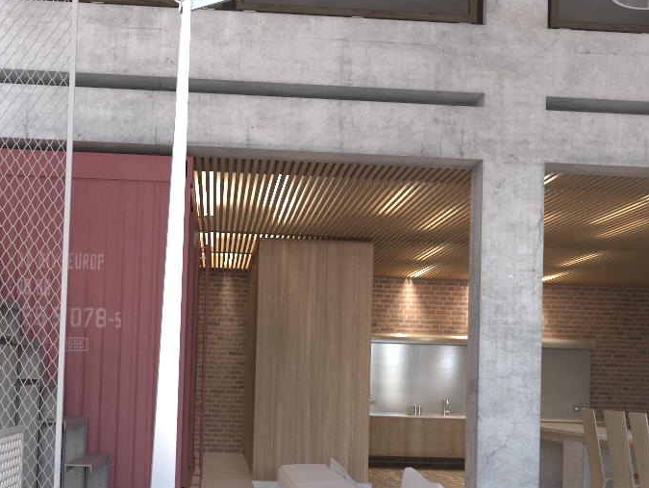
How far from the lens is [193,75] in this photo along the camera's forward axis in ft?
23.2

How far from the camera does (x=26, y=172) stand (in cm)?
687

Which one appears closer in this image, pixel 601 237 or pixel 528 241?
pixel 528 241

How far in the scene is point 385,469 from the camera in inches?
528

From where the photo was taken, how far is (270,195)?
8.76 meters

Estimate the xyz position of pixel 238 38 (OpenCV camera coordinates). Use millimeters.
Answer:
(-713, -1677, 7182)

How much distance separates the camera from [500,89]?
7.39 m

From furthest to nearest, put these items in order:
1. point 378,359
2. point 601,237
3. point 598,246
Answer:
point 378,359
point 598,246
point 601,237

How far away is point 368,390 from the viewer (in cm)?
1075

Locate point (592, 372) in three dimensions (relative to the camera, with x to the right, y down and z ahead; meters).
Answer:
(4.80, 2.32, 15.30)

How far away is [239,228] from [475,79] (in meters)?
4.54

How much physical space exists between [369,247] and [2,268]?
5371 mm

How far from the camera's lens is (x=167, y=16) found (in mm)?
7133

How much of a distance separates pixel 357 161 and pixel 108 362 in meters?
2.70

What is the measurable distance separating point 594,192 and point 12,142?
17.6ft

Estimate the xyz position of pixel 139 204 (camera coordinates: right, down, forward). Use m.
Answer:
(-1.53, -0.32, 6.98)

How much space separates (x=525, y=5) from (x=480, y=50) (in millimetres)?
556

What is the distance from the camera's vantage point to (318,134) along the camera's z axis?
281 inches

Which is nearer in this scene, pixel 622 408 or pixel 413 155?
pixel 413 155

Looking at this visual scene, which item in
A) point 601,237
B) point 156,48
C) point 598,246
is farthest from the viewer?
point 598,246

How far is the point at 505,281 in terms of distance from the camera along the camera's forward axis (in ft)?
23.4

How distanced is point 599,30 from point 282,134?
9.51 feet

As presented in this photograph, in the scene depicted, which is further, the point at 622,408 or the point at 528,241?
the point at 622,408
